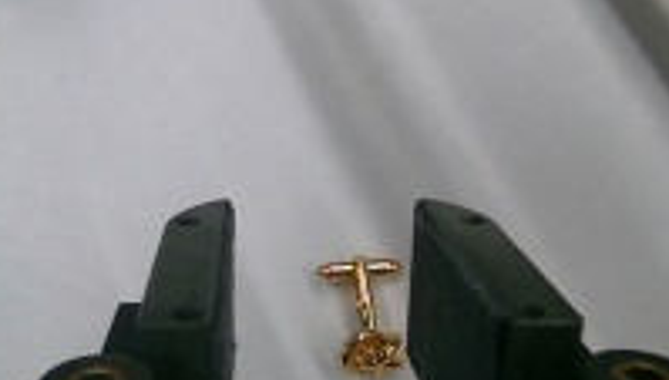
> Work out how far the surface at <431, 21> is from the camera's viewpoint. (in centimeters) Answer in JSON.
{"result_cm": 18.0}
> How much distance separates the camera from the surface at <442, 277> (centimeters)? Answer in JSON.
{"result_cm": 9.1}
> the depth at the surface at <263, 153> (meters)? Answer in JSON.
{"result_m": 0.170}
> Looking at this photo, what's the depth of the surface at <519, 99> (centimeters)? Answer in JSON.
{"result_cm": 17.4}
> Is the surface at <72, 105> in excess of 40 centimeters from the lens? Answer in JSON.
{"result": false}
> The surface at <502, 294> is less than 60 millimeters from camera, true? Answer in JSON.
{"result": false}
